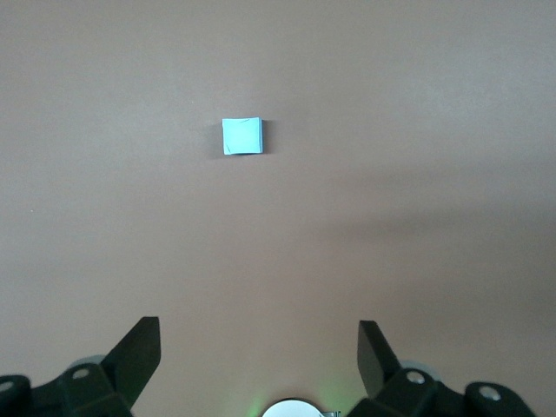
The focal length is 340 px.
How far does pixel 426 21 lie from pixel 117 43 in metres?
0.544

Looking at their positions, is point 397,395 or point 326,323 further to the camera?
point 326,323

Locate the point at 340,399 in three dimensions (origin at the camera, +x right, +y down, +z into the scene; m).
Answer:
(0.127, 0.401, 0.717)

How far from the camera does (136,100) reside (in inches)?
24.01

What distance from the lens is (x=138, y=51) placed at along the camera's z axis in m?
0.594

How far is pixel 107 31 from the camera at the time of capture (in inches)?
23.19

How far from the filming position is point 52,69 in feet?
1.974

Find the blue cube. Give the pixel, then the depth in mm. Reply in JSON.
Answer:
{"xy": [241, 135], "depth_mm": 564}

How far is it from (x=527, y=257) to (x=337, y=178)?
40.8cm

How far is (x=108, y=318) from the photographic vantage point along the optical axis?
690mm

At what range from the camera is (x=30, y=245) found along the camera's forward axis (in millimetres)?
663

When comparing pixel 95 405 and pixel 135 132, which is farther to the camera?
pixel 135 132

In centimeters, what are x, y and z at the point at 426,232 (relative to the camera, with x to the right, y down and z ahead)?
(28.0, 3.9, 64.7)

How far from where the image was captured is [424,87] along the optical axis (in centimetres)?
59.9

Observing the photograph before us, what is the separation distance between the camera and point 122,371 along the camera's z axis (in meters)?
0.116

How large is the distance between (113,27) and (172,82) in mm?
136

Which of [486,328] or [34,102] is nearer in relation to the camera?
[34,102]

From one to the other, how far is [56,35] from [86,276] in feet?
1.481
